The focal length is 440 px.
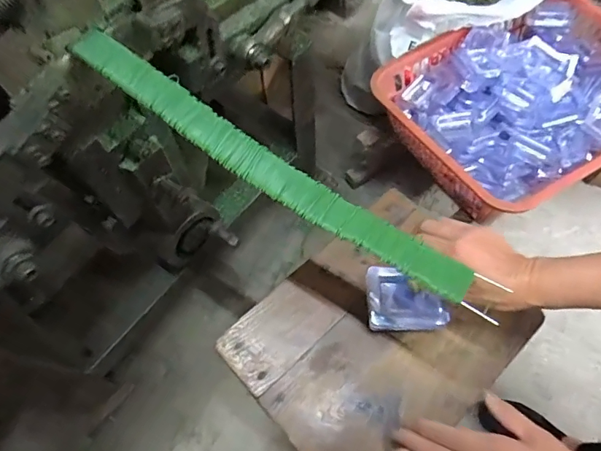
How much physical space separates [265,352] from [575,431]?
30.10 inches

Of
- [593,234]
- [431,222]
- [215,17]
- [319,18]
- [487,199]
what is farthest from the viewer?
[319,18]

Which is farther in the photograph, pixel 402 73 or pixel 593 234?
pixel 593 234

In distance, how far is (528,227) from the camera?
110.3 centimetres

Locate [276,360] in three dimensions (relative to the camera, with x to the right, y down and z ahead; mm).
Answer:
(-27, 156, 509)

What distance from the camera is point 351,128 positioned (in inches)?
51.35

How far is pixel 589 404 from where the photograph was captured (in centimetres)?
92.2

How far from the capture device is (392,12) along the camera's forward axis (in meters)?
0.82

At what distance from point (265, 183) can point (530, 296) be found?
0.27 m

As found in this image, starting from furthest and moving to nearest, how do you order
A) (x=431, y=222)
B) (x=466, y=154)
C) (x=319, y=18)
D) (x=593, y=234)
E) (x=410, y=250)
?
(x=319, y=18), (x=593, y=234), (x=466, y=154), (x=431, y=222), (x=410, y=250)

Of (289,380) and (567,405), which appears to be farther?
(567,405)

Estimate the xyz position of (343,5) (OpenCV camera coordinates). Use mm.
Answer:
(147, -743, 1487)

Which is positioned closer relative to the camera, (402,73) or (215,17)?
(215,17)

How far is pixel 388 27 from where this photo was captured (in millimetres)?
856

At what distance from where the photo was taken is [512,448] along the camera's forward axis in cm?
36.6

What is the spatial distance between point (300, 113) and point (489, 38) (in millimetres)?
416

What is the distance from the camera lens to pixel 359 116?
1282 mm

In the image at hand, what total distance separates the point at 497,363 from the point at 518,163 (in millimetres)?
468

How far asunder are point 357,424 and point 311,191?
26.4cm

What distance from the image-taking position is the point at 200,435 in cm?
88.9

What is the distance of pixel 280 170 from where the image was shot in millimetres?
401

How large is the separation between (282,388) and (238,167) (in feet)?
0.84

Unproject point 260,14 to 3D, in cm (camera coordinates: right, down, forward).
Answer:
(-5.3, -28.2, 59.1)
